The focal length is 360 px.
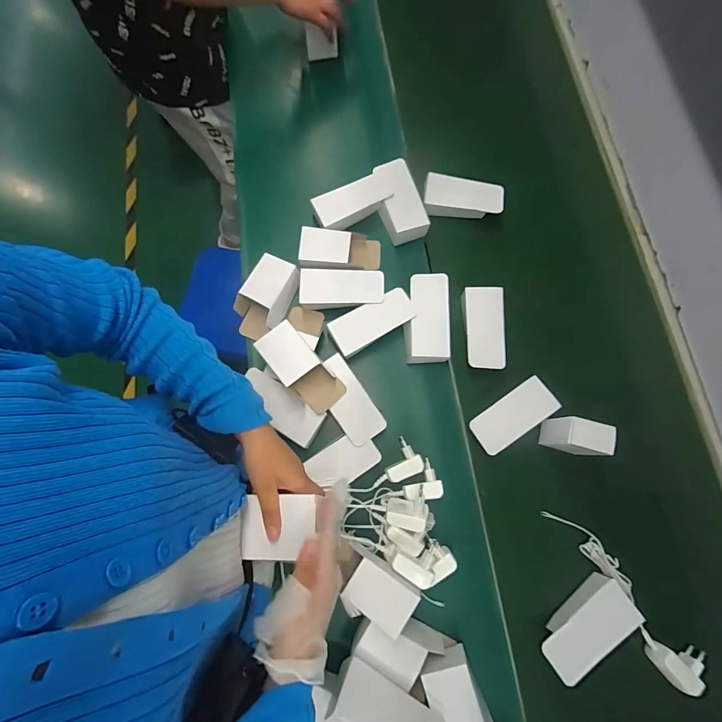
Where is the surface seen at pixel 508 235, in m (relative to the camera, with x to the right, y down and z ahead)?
(0.296, -0.250, 0.720)

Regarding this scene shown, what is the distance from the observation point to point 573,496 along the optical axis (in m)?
0.556

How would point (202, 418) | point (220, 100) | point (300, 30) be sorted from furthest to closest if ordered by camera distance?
point (220, 100) → point (300, 30) → point (202, 418)

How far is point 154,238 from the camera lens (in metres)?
1.882

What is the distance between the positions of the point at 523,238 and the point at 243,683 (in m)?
0.781

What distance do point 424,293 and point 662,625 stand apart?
0.630 m

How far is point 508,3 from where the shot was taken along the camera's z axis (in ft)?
4.071

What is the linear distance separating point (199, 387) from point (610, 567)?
64.5cm

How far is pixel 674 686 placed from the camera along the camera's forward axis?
1.672ft

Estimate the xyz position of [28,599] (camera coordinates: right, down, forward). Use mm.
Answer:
(-146, 104, 158)

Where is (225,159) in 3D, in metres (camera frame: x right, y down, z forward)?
(-0.372, -0.552, 0.984)

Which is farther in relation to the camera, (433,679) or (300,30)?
(300,30)

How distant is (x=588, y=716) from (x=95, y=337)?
819mm

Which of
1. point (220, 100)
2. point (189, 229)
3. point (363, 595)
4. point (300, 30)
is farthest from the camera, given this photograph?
point (189, 229)

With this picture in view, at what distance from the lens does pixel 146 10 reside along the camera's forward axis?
63.8 centimetres

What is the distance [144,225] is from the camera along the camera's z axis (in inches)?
72.39

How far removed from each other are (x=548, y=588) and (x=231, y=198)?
1.229 m

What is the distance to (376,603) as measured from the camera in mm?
480

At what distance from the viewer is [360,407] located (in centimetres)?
57.3

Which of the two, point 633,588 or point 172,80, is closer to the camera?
point 633,588

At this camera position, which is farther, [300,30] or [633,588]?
[300,30]

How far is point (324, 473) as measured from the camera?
0.546m

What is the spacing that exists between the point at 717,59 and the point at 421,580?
1.202 m
